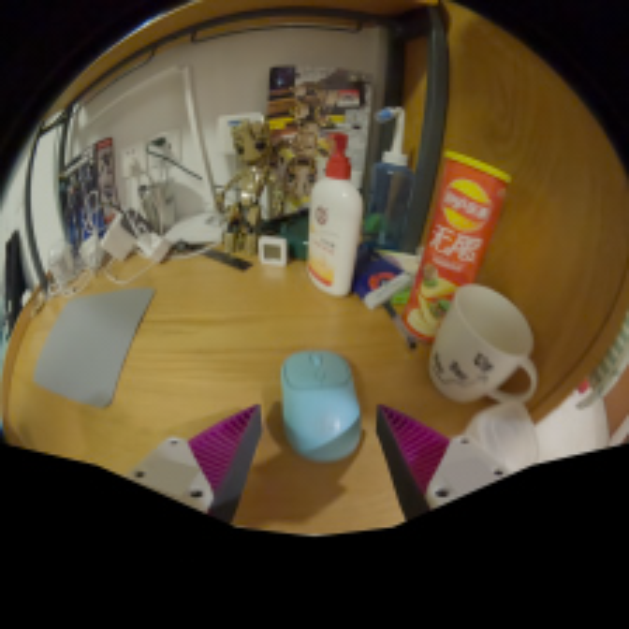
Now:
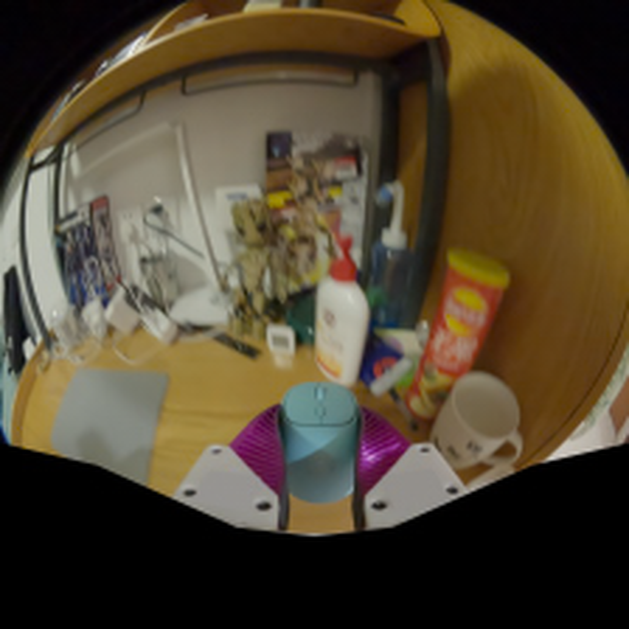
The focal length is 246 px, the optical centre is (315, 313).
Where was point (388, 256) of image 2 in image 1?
[389, 173]
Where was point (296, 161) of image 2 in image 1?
[298, 90]
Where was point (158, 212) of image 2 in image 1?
[161, 144]
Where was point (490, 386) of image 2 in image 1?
[496, 303]
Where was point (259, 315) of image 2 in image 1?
[253, 228]
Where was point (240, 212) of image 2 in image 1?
[239, 131]
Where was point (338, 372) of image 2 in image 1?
[329, 279]
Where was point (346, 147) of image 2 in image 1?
[349, 80]
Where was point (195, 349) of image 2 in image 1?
[185, 265]
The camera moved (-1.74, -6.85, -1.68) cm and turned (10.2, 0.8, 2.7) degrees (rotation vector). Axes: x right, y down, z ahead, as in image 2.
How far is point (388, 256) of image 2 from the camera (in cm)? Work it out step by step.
Same point in image 1: (389, 173)
Lens distortion: too large to triangulate
Estimated depth ~ 37.0 cm
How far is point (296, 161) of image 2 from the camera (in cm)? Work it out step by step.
Same point in image 1: (298, 90)
Lens distortion: too large to triangulate
Estimated depth ~ 37.6 cm
